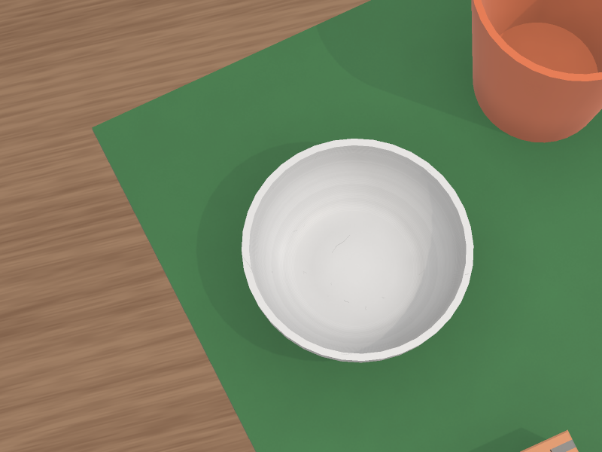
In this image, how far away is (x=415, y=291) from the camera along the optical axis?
850 mm

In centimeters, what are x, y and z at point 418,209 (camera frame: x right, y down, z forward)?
(4.9, -0.7, 85.5)

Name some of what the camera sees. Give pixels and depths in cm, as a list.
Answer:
- bowl (357,250): 85.7 cm

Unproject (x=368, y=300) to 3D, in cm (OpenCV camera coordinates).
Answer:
(2.8, 3.1, 85.0)

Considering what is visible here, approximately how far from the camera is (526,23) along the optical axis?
2.924 feet

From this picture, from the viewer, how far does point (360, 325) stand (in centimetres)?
84.6

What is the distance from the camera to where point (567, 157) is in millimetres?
877

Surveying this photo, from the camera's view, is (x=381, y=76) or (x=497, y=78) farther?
(x=381, y=76)

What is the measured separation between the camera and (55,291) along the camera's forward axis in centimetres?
164.9

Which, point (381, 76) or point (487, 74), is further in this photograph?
point (381, 76)

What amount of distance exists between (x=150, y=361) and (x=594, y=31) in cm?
82.0

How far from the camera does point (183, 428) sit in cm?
161.8

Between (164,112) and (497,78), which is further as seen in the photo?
(164,112)

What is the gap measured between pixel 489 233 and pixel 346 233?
61 mm

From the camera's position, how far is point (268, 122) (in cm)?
87.7

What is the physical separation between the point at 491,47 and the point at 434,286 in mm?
110

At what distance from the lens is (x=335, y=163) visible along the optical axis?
85.1cm

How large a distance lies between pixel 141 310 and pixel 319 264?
2.644 feet
